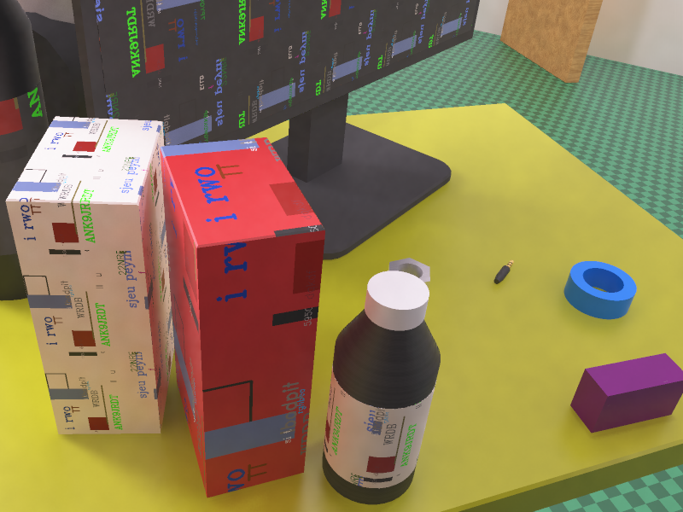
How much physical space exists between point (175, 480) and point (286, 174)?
0.186 metres

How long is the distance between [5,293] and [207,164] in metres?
0.244

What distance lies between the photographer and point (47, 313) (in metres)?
0.354

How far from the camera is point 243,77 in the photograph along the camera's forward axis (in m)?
0.507

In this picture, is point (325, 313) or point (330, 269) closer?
point (325, 313)

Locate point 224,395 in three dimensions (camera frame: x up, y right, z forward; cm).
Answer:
(-6.8, -5.7, 33.9)

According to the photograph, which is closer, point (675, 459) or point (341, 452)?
point (341, 452)

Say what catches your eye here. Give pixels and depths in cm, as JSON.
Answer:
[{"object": "monitor", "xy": [273, 82], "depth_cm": 53.7}, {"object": "box", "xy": [98, 272], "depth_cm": 34.2}, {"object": "bottle", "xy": [381, 392], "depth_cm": 33.6}]

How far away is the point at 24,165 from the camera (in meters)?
0.452

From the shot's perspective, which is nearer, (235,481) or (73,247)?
(73,247)

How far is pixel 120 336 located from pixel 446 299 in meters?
0.267

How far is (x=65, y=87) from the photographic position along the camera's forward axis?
511 mm

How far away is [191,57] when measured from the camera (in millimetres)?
458

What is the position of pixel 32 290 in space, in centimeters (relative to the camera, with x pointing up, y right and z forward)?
(-1.7, -15.3, 34.5)

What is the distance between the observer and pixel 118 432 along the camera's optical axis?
16.16 inches

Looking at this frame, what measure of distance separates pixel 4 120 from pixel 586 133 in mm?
2631

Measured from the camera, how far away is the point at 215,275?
0.968ft

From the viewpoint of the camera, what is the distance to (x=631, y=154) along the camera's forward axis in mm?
2626
